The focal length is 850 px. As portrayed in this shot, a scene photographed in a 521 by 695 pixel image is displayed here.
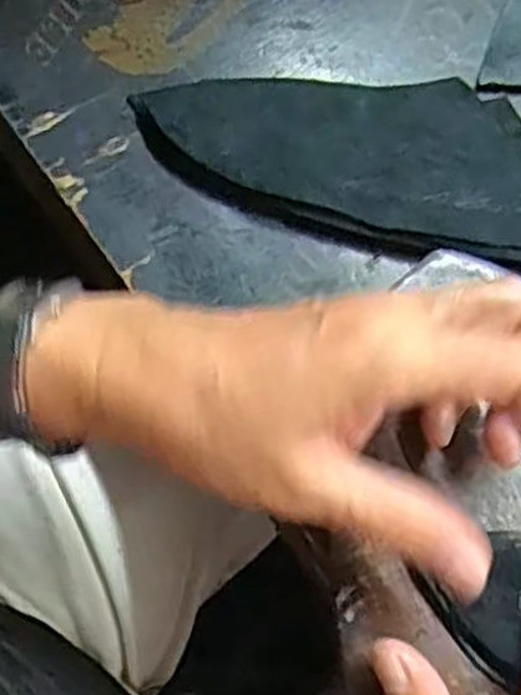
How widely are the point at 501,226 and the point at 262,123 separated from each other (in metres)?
0.10

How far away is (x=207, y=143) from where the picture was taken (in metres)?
0.34

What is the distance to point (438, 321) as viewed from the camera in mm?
255

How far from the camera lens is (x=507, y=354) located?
0.24 metres

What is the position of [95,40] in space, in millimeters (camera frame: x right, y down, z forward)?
(-72, -135, 368)

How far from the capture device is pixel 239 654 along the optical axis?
97.2 cm

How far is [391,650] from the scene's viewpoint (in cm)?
26.5

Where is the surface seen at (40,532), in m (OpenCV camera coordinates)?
(-0.101, 0.085, 0.394)

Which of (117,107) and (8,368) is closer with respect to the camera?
(8,368)

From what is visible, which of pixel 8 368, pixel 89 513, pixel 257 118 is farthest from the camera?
pixel 89 513

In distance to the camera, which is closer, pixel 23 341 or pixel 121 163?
pixel 23 341

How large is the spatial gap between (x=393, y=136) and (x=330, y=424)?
146mm

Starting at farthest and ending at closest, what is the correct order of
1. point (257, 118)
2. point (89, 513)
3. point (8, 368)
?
point (89, 513) > point (257, 118) > point (8, 368)

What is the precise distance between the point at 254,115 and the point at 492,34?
117 mm

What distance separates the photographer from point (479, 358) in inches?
9.46

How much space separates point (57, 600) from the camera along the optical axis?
0.40m

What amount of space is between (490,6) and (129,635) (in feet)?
1.13

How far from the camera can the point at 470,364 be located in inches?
9.44

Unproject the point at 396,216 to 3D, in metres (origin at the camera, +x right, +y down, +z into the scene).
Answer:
(0.054, -0.052, 0.334)

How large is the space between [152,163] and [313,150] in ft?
0.22

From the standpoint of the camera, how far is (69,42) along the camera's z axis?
0.37m

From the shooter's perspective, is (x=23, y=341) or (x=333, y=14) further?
(x=333, y=14)

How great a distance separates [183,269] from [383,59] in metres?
0.13
